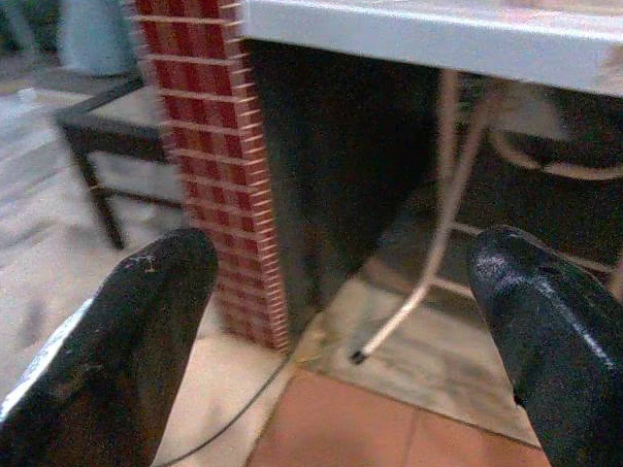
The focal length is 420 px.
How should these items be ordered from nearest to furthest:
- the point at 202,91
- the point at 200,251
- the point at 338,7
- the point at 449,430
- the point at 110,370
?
the point at 110,370 → the point at 200,251 → the point at 338,7 → the point at 202,91 → the point at 449,430

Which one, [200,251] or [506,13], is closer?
[200,251]

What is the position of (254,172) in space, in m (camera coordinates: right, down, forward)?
(-0.086, -0.092, 0.636)

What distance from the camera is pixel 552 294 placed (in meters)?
0.069

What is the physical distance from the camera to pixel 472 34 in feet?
1.171

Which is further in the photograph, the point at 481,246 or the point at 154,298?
the point at 481,246

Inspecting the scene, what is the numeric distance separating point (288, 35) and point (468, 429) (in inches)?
31.20

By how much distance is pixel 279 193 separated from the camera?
710mm

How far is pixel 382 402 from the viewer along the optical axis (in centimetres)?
87.5

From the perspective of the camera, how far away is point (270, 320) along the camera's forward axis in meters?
0.885

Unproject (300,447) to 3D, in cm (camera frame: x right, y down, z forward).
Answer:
(-2.1, 41.5, 81.6)

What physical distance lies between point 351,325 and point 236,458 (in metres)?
0.382

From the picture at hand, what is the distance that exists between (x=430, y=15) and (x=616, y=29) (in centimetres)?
14.2

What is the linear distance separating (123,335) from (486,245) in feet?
0.240

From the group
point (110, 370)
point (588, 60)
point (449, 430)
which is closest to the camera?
point (110, 370)

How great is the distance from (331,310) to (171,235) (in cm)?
98.7

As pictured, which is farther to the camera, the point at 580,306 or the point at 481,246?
the point at 481,246

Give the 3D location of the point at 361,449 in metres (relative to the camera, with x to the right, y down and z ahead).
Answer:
(0.096, 0.417, 0.811)

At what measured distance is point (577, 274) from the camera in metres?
0.072

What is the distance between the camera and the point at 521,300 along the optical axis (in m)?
0.076

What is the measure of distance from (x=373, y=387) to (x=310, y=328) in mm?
205

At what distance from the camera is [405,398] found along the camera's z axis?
883mm

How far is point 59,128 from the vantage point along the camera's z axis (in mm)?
1002
